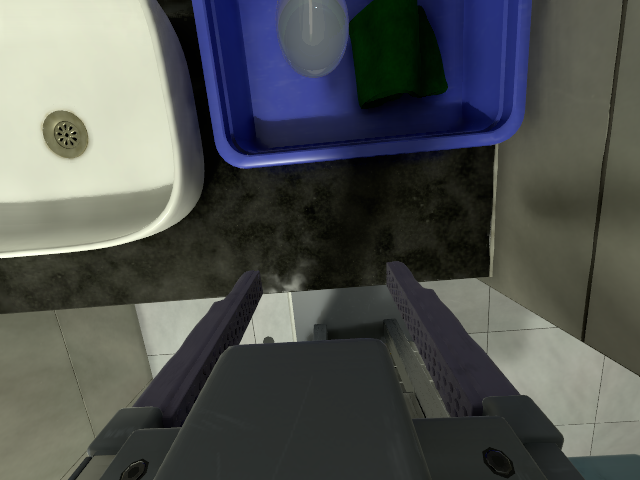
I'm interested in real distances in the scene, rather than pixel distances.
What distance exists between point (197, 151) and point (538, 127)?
1.465 feet

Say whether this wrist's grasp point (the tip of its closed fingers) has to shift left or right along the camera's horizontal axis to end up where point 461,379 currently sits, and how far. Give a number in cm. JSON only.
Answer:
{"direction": "right", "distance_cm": 3.9}

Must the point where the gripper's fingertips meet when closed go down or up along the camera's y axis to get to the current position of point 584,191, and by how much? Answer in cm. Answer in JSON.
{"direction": "up", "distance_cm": 7.7}

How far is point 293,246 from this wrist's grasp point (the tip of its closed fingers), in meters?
0.286

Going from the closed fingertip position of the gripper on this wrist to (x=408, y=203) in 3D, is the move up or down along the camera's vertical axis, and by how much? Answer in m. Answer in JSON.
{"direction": "up", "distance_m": 0.086}

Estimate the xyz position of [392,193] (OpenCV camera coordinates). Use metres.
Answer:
(0.121, -0.078, 0.427)

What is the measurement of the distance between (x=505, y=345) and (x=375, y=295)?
0.862m

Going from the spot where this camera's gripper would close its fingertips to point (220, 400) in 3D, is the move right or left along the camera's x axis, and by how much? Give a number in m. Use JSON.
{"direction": "left", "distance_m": 0.017}

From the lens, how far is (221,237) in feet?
1.470

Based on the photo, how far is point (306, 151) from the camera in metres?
0.332

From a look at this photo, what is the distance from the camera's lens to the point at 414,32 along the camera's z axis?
12.56 inches

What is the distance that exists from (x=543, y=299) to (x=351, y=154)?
12.66 inches

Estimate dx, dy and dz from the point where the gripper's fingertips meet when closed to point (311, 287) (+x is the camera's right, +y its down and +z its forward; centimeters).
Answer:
(-1.8, 6.1, 29.6)

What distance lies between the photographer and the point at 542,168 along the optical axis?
1.075 ft

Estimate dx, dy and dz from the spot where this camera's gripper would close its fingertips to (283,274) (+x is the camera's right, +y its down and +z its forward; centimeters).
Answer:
(-6.8, 3.7, 29.2)

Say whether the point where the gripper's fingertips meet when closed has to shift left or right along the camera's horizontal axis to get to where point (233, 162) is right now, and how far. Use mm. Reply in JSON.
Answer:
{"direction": "left", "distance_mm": 116}

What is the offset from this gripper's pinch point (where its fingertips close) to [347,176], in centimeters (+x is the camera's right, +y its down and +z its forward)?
(4.3, -13.0, 25.6)

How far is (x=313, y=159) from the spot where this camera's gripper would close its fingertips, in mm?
212

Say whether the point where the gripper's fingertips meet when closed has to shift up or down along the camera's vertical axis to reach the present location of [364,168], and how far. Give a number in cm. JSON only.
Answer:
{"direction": "up", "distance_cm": 14.2}

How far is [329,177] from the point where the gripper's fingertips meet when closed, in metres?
0.288
